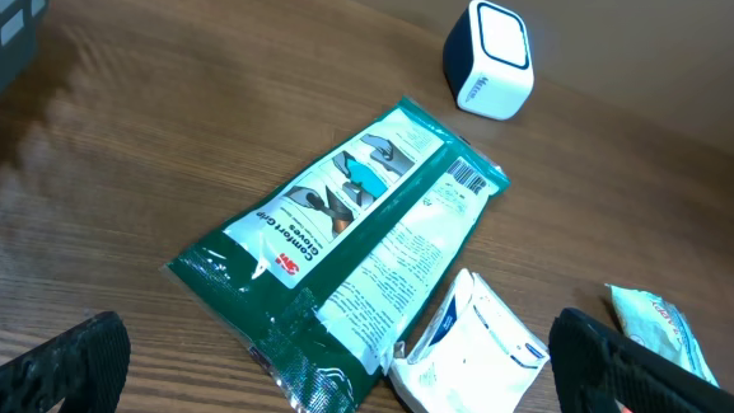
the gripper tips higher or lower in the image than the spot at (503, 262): Lower.
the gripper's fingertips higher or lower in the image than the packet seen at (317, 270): Lower.
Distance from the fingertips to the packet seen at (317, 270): 179mm.
